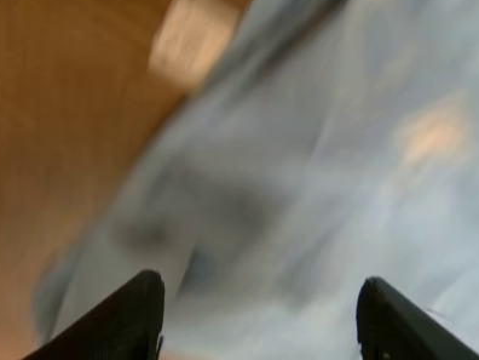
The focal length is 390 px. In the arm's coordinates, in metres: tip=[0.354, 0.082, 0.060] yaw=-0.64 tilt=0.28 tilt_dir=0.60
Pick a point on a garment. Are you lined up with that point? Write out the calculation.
Garment: at (416, 156)
Spot straight below the gripper: (246, 205)
Offset right in the picture ≈ 0.069 m
Offset up in the picture ≈ 0.019 m
Picture right, in the arm's axes = (cos(yaw), sin(yaw)) = (cos(-0.64), sin(-0.64)) = (0.802, -0.597)
Picture up, in the arm's axes = (-sin(yaw), cos(yaw)) = (0.597, 0.802)
Move = offset right × picture right + offset up × picture up = 0.069 × (0.802, -0.597) + 0.019 × (0.597, 0.802) = (0.067, -0.026) m
Goal = tip + move = (0.354, 0.082) + (0.067, -0.026) = (0.421, 0.056) m
Length of the move = √(0.067² + (-0.026)²) = 0.072 m
Lined up (within 0.02 m)? 0.072 ≥ 0.02, so no
